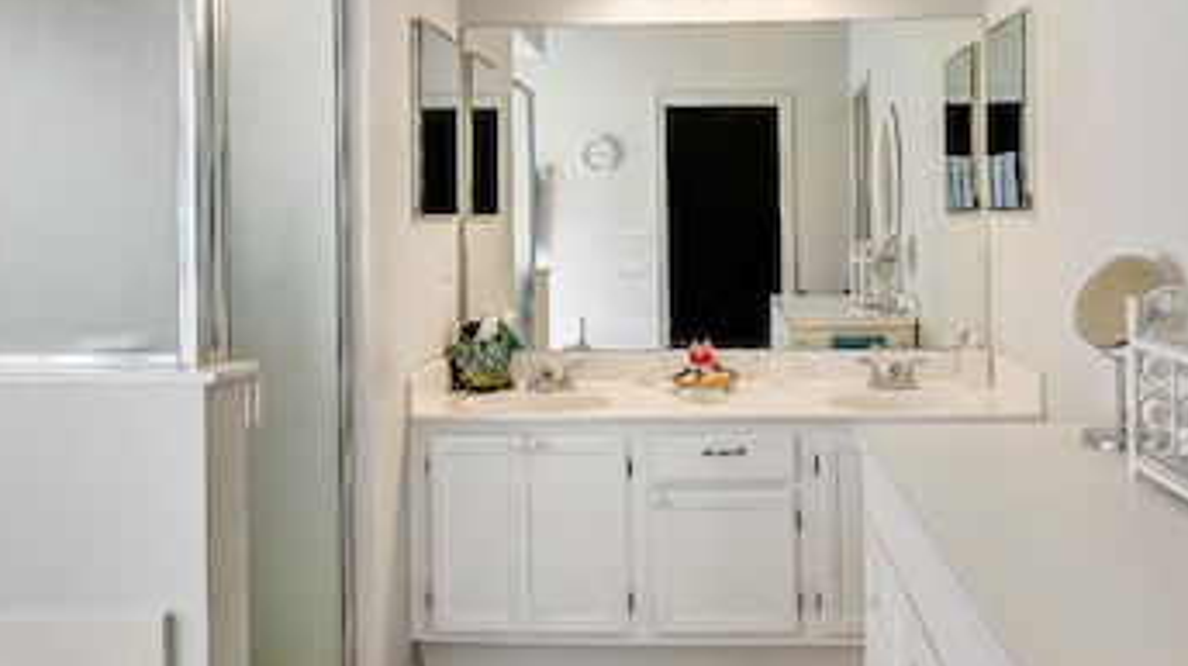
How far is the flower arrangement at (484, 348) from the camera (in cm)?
323.4
